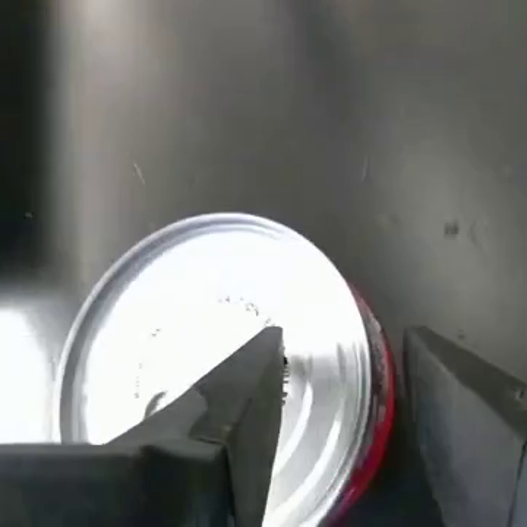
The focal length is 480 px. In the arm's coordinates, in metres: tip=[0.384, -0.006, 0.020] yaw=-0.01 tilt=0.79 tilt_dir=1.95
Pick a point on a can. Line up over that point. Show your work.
Can: pixel (223, 277)
Going straight down, the gripper lands at: (350, 351)
Gap right in the image: about -0.033 m
Gap up in the image: about 0.022 m
Image right, in the arm's axes = (cos(yaw), sin(yaw)) = (cos(-0.01), sin(-0.01)) = (1.000, -0.010)
Image up, in the arm's axes = (-sin(yaw), cos(yaw)) = (0.010, 1.000)
Move = gap right * image right + gap up * image up = -0.033 * (1.000, -0.010) + 0.022 * (0.010, 1.000) = (-0.033, 0.022) m
Goal = tip + move = (0.384, -0.006) + (-0.033, 0.022) = (0.351, 0.016) m
Distance to move = sqrt((-0.033)^2 + 0.022^2) = 0.040 m
Lined up to begin with (within 0.02 m)? 0.040 >= 0.02, so no
